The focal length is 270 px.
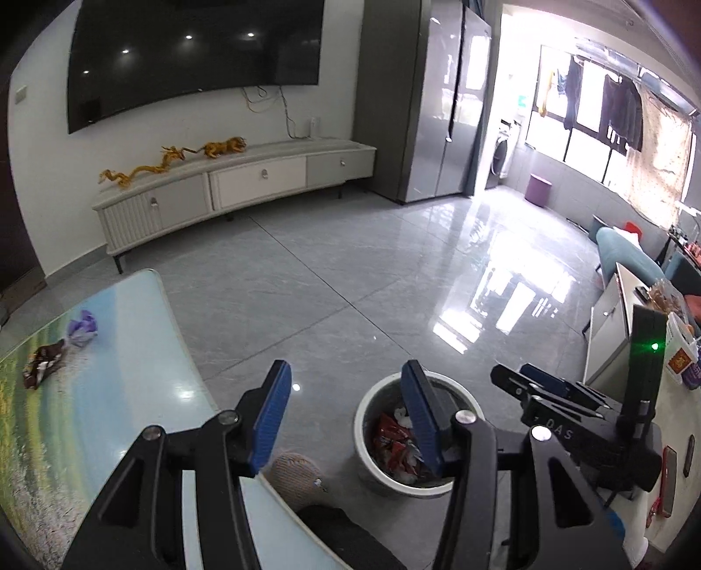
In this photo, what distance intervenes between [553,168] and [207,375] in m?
4.06

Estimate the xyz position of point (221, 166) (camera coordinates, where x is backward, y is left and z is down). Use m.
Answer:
(-1.183, 0.657, -0.672)

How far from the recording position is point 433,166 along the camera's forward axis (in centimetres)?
179.3

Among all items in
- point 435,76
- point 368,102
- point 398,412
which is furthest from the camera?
point 368,102

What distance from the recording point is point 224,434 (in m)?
0.07

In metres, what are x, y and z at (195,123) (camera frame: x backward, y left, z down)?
(-1.126, 0.867, -0.984)

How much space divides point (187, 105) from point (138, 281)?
135.7cm

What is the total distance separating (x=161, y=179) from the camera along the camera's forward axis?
39.52 inches

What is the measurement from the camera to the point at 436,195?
202.6 cm

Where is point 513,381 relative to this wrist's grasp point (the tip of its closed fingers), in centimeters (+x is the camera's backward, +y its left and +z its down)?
(-5.0, -13.5, 3.5)

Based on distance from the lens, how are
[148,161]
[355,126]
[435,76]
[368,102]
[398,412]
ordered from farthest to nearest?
[355,126], [368,102], [435,76], [148,161], [398,412]

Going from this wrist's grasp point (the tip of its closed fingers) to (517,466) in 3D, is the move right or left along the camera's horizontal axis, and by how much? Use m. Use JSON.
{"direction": "right", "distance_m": 0.058}

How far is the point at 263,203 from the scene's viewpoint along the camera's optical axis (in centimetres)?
173.5

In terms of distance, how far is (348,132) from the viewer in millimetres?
1879

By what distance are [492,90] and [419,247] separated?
5.822ft

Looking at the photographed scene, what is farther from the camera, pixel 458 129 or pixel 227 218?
pixel 458 129

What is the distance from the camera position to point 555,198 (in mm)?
2598

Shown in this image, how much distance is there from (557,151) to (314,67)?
319.4 cm

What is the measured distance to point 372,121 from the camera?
5.564 feet

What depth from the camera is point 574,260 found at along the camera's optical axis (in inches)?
66.09

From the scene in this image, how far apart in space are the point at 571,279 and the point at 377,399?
183.2 cm

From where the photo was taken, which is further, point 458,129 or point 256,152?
point 458,129

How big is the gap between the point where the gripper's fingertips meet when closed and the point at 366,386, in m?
0.69

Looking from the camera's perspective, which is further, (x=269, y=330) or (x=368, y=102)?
(x=368, y=102)

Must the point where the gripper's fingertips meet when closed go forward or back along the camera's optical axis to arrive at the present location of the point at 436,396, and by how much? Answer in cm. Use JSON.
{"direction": "back", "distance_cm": 3.5}

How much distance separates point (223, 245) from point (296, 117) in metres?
1.03

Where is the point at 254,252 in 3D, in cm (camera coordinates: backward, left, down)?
(-127.1, 45.6, -21.4)
